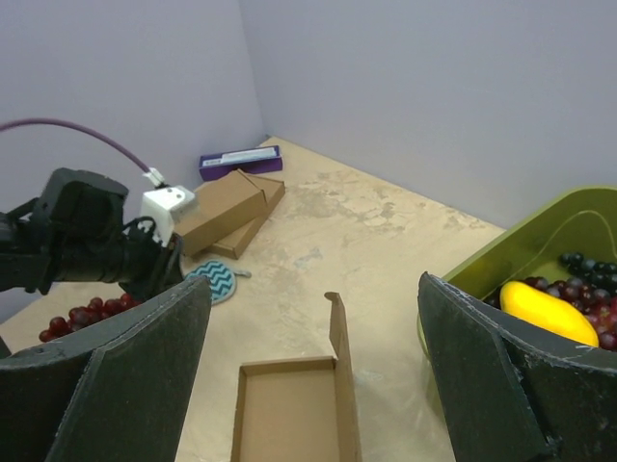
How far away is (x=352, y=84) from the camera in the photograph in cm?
72.5

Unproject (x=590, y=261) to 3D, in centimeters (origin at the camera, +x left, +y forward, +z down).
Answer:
(-40.1, 54.8, 3.6)

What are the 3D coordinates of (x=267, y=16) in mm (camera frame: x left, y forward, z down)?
(99, 763, -447)

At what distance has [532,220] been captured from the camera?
0.480 meters

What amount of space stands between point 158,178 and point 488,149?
1.672 ft

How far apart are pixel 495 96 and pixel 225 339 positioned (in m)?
0.555

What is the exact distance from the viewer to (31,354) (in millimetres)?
72

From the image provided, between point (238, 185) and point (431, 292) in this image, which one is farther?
point (238, 185)

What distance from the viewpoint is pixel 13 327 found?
65.2 centimetres

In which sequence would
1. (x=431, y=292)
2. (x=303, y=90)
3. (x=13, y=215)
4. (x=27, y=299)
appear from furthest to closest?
(x=303, y=90) → (x=27, y=299) → (x=13, y=215) → (x=431, y=292)

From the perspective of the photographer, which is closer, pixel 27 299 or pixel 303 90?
pixel 27 299

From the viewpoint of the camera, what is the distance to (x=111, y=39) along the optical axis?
639 mm

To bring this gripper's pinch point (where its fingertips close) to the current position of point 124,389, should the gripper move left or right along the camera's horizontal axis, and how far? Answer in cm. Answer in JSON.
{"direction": "left", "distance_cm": 4.1}

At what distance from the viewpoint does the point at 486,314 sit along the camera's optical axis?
10.0cm

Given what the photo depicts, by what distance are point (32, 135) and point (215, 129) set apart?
36.7 centimetres

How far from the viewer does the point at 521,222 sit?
478mm

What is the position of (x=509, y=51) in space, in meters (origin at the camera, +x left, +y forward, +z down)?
(-0.265, 0.514, -0.254)

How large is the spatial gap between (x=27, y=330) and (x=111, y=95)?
43.6 cm

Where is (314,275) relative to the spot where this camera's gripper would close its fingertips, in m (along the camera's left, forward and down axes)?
(0.001, 0.512, 0.050)

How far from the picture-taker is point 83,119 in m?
0.657

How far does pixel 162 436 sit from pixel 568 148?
0.621 metres

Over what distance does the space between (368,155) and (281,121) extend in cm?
26.2

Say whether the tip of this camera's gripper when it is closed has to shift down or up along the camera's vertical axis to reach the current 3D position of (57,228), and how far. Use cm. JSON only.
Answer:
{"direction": "up", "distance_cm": 2.6}

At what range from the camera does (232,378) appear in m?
0.549

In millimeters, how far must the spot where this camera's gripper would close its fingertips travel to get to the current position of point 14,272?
343

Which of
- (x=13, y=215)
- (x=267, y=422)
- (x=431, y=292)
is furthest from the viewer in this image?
(x=267, y=422)

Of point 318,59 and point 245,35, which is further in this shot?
point 245,35
